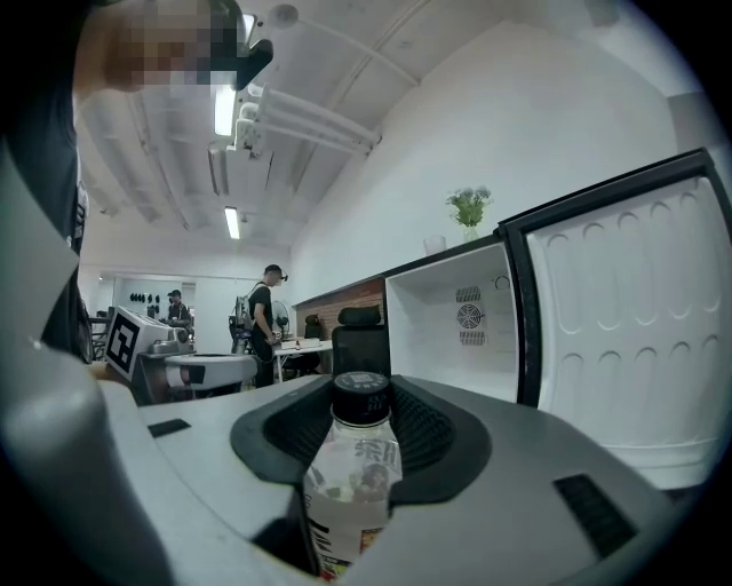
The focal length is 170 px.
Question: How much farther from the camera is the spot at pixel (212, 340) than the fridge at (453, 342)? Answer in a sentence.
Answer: The offset in depth of the spot at pixel (212, 340) relative to the fridge at (453, 342) is 296 cm.

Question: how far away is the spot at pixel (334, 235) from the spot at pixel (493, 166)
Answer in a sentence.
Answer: The estimated distance from the spot at pixel (334, 235) to the spot at pixel (493, 166) is 195 cm.

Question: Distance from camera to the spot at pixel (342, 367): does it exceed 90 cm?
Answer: yep

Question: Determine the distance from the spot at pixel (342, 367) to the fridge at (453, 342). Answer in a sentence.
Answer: From the spot at pixel (342, 367) to the fridge at (453, 342) it is 101 cm.

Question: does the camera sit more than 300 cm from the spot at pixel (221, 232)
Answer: yep

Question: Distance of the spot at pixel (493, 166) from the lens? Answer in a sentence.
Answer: Looking through the camera, the spot at pixel (493, 166) is about 66 cm away.

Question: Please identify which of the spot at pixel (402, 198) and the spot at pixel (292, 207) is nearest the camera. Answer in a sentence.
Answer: Looking at the spot at pixel (402, 198) and the spot at pixel (292, 207), the camera sits closer to the spot at pixel (402, 198).

